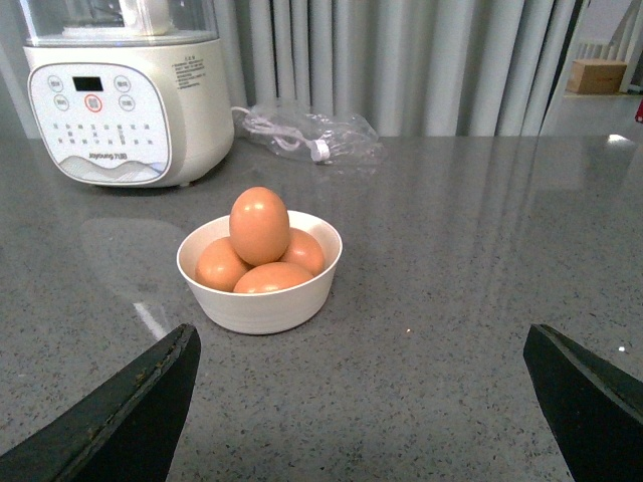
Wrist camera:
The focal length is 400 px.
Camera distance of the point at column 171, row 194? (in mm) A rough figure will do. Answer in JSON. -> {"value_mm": 492}
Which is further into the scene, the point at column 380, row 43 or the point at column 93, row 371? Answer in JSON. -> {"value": "point at column 380, row 43"}
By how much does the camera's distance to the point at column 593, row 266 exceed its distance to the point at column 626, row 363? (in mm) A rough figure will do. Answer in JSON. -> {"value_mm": 95}
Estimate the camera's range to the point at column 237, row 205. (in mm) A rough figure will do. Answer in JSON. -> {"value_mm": 277}
